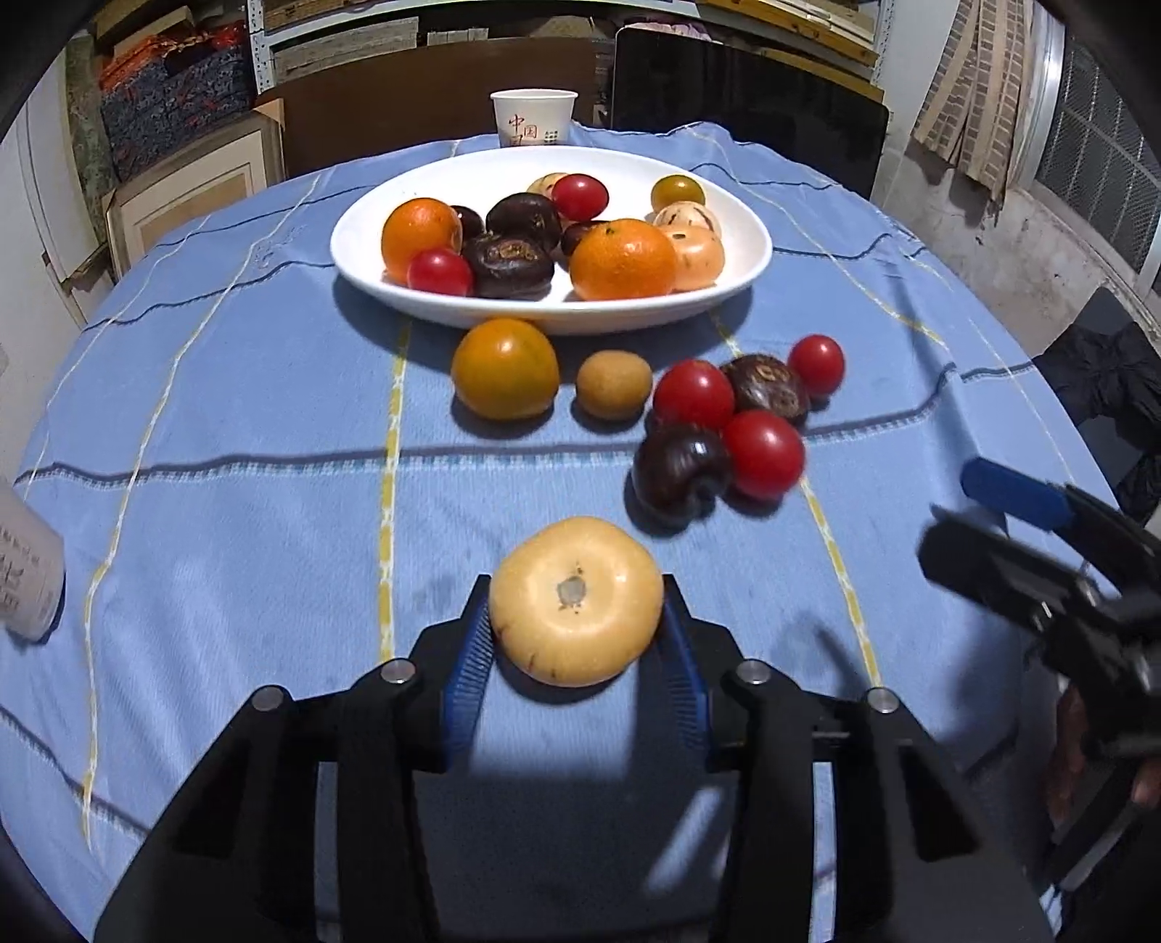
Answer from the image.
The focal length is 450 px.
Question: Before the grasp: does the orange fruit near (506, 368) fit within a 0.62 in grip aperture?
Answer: no

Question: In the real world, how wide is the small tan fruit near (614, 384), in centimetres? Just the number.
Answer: 2.8

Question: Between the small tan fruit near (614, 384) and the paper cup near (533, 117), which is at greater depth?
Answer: paper cup

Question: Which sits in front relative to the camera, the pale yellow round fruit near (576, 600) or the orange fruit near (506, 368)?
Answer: pale yellow round fruit

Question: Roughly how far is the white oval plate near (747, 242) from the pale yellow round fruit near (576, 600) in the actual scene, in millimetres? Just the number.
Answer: 233

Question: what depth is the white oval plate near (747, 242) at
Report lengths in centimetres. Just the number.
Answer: 22.3

